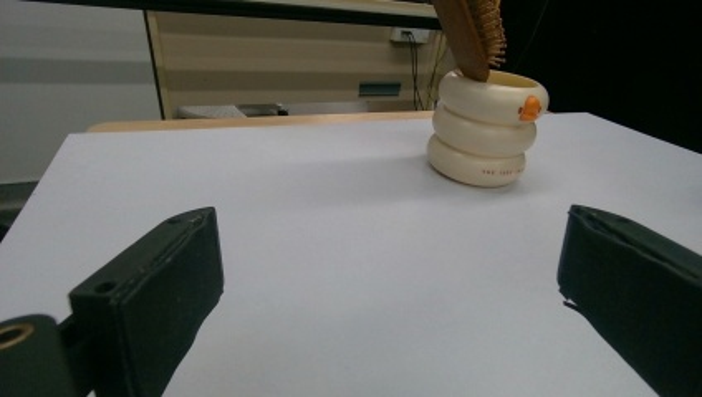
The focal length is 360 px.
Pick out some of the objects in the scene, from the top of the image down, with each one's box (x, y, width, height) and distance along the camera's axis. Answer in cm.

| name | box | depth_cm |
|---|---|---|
| wooden hair brush | [434, 0, 73, 81] | 28.8 |
| white power outlet | [391, 28, 39, 15] | 152.5 |
| cream ribbed cup | [427, 71, 121, 116] | 32.7 |

